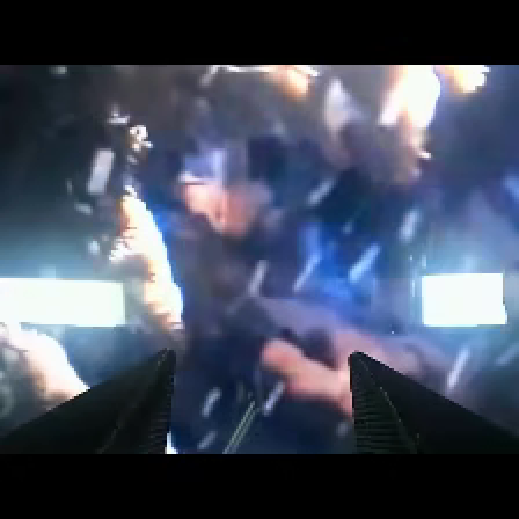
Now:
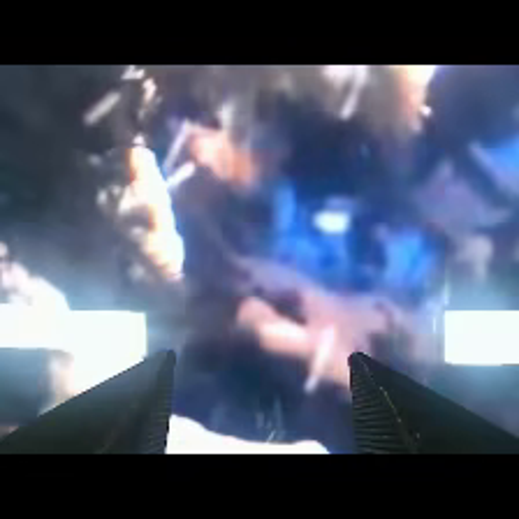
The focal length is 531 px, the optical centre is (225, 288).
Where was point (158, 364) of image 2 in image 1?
on the gripper
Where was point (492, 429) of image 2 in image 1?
on the gripper
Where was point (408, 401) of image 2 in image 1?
on the gripper
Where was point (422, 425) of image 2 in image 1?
on the gripper
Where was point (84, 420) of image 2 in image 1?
on the gripper
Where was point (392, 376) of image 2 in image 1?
on the gripper
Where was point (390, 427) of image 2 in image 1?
on the gripper
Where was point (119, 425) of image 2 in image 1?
on the gripper
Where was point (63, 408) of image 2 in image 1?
on the gripper
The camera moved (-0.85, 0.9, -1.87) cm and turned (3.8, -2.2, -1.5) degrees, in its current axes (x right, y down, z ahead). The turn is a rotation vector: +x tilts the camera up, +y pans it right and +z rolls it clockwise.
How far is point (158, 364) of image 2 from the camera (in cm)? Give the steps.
Match in image 1: it moves with the camera, so can't triangulate
Depth: about 14.9 cm
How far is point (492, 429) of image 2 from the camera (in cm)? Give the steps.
Match in image 1: it moves with the camera, so can't triangulate
Depth: about 10.9 cm
